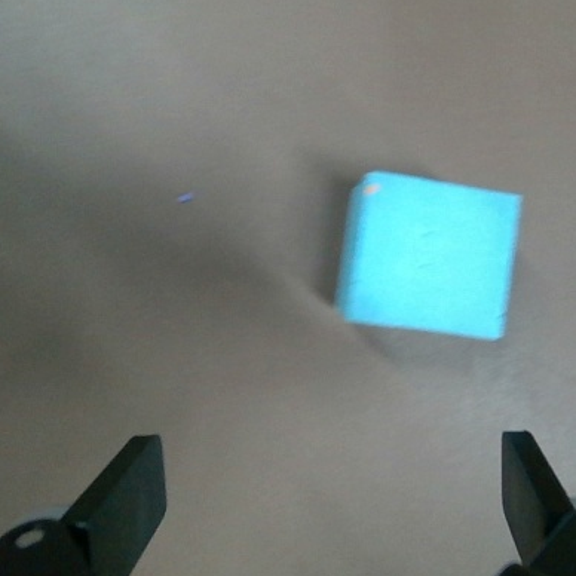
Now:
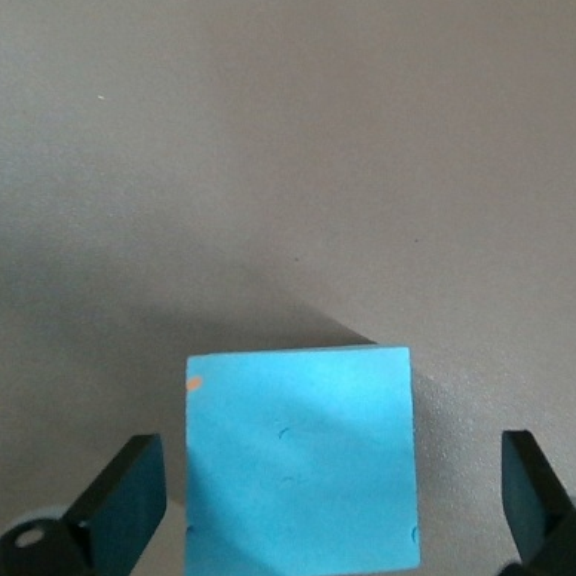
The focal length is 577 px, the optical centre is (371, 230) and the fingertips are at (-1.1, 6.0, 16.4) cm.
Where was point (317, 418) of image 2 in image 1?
[448, 230]
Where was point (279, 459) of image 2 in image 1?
[420, 251]
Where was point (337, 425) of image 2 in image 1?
[461, 237]
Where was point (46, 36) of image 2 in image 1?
out of view
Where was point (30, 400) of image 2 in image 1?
[217, 195]
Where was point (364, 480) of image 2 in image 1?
[473, 276]
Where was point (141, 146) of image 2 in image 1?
[318, 22]
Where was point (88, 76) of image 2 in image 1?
out of view
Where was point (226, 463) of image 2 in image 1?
[385, 246]
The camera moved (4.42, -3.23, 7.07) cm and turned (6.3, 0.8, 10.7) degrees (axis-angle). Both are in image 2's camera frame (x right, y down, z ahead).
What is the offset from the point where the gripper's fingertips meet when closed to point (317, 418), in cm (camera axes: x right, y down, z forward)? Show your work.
Match in image 1: (448, 230)
Lens distortion: small
Corrected for the turn = (448, 230) rotated by (-6.3, -0.8, -10.7) degrees = (445, 280)
Disparity in y = 280 - 418 = -138 px
Pixels from centre = 280 - 230 = 50 px
Depth = (focal length × move down - pixels from centre × move ahead) / disparity = (577 × (-3.23) - 50 × 7.07) / (-138) = (-1863.71 - 353.5) / (-138) = -2217.21 / (-138) = 16.1 cm
Right of the camera = (x - centre x) × depth / focal length = (317 - 371) × 16.1 / 577 = -1.5 cm
Down from the camera = (y - centre y) × depth / focal length = (418 - 230) × 16.1 / 577 = 5.2 cm
From the fingertips = (right, down, depth) - fingertips = (-1.5, 5.2, 16.1) - (-1.1, 6.0, 16.4) = (-0.4, -0.8, -0.3) cm
Between the fingers? yes
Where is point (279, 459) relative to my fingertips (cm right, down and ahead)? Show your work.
Match in image 1: (420, 251)
Lens distortion: small
Corrected for the turn = (420, 251) rotated by (-6.3, -0.8, -10.7) degrees = (421, 306)
Disparity in y = 306 - 459 = -153 px
Pixels from centre = 306 - 230 = 76 px
Depth = (focal length × move down - pixels from centre × move ahead) / disparity = (577 × (-3.23) - 76 × 7.07) / (-153) = (-1863.71 - 537.32) / (-153) = -2401.03 / (-153) = 15.7 cm
Right of the camera = (x - centre x) × depth / focal length = (279 - 371) × 15.7 / 577 = -2.5 cm
Down from the camera = (y - centre y) × depth / focal length = (459 - 230) × 15.7 / 577 = 6.2 cm
From the fingertips = (right, down, depth) - fingertips = (-2.5, 6.2, 15.7) - (-1.1, 6.0, 16.4) = (-1.4, 0.2, -0.7) cm
Between the fingers? yes
